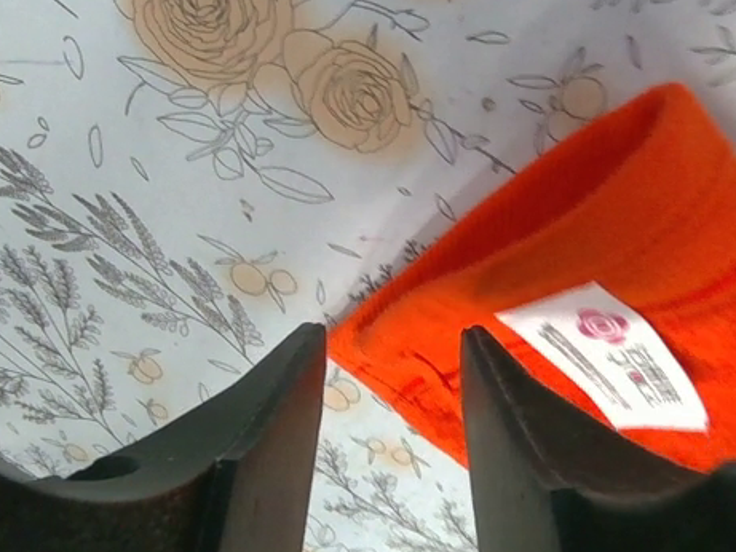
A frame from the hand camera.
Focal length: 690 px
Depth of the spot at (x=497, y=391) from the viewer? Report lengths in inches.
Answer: 4.1
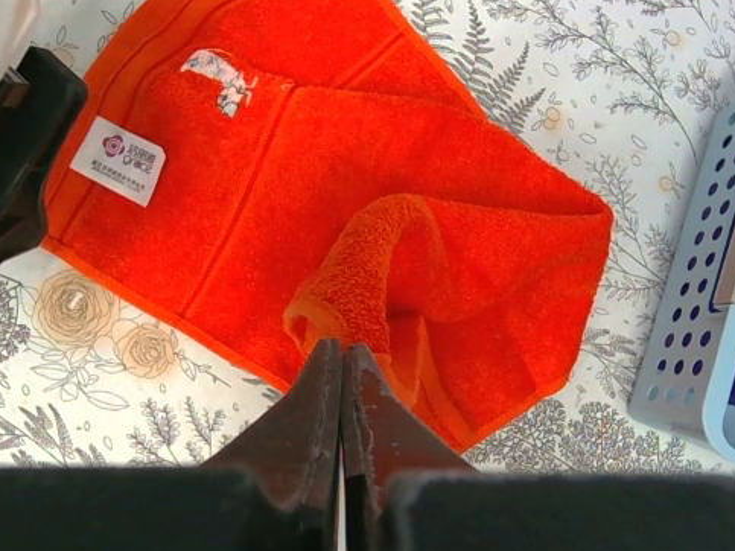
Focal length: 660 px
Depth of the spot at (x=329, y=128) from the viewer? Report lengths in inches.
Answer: 13.7
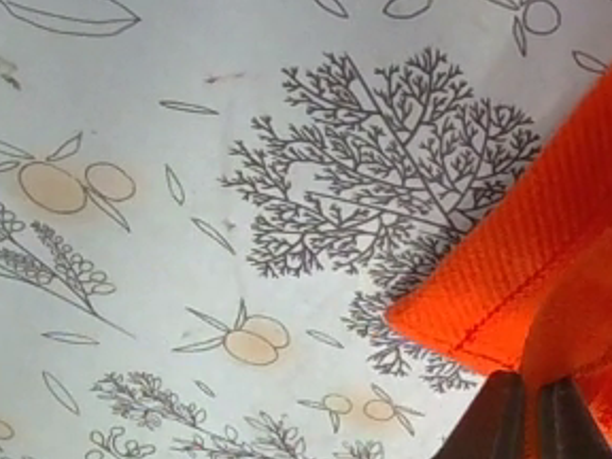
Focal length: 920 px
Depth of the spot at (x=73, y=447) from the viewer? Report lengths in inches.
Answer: 9.0
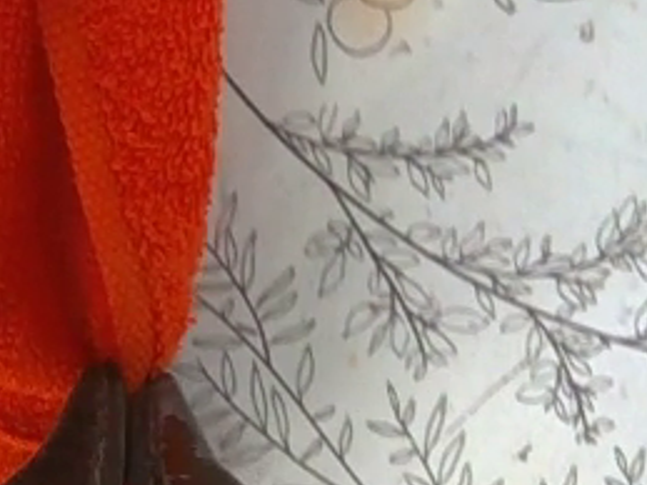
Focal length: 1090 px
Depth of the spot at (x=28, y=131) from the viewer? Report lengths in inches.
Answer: 5.2
